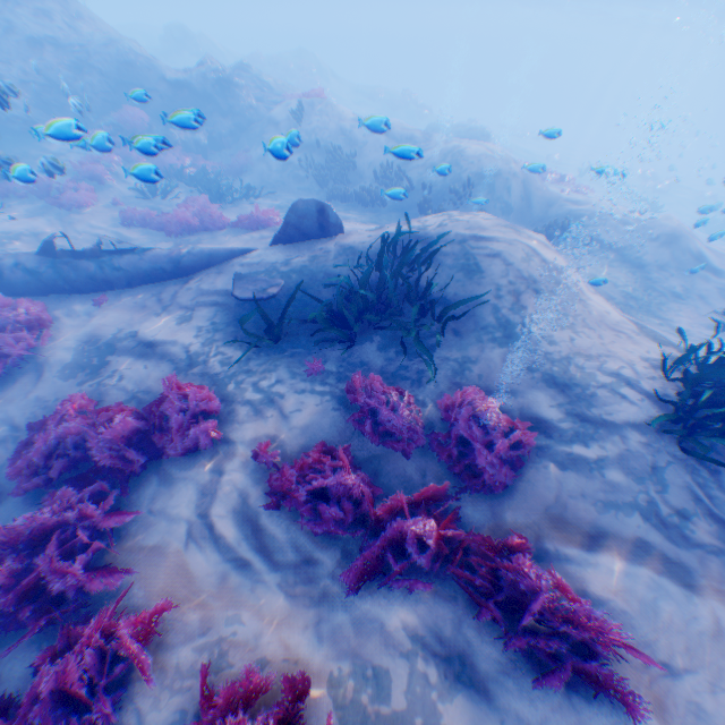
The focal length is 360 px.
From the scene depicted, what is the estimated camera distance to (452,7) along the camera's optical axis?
6681 centimetres

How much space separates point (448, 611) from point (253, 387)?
391 centimetres

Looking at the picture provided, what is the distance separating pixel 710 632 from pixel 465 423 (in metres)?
3.07

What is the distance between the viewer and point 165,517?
4426mm

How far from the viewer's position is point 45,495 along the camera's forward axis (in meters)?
4.71

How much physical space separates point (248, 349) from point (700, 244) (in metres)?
15.7

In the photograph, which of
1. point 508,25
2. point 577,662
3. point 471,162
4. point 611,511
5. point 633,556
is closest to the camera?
point 577,662

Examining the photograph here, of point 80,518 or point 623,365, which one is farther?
point 623,365

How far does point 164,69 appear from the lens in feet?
55.9

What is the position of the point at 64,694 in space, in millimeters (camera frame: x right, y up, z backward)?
(-2588, -2882, -3143)

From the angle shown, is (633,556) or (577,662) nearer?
(577,662)

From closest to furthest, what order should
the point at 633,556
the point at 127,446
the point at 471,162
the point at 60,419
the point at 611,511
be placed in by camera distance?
the point at 633,556 → the point at 611,511 → the point at 127,446 → the point at 60,419 → the point at 471,162

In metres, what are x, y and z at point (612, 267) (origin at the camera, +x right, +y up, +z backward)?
(8.10, 3.07, -11.75)

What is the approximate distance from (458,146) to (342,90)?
2854 centimetres

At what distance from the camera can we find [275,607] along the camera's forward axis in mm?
3715

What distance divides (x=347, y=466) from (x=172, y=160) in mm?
17061

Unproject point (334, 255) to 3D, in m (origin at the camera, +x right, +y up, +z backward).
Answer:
(-0.61, 2.36, -7.98)

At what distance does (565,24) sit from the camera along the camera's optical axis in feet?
204

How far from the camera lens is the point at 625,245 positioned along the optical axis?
1234 cm

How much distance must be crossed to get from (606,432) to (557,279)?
314 cm

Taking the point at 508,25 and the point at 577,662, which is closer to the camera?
the point at 577,662

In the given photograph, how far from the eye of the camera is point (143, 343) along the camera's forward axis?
22.9ft

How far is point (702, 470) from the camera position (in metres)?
4.68
